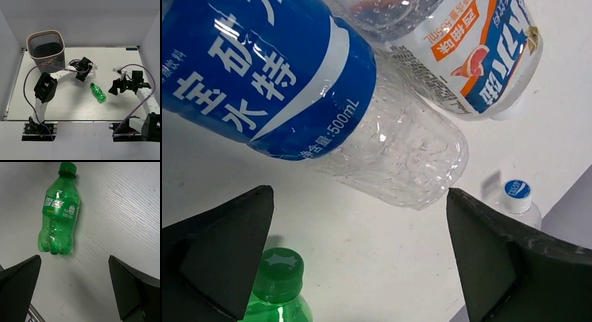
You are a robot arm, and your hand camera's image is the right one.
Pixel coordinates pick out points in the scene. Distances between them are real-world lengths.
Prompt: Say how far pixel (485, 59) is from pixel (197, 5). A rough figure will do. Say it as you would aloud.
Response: Four inches.

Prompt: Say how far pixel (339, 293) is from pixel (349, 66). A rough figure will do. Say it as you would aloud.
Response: Ten inches.

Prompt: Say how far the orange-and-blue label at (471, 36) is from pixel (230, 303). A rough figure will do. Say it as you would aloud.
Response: Five inches.

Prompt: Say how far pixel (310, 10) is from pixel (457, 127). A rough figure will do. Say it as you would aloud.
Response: Eight inches.

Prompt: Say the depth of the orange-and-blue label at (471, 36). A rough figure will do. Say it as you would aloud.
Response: Five inches.

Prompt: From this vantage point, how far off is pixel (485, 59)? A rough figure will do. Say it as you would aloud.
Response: Five inches.

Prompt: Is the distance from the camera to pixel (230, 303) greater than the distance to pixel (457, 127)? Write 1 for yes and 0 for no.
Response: 0

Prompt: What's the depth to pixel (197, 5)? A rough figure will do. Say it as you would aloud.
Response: Three inches.

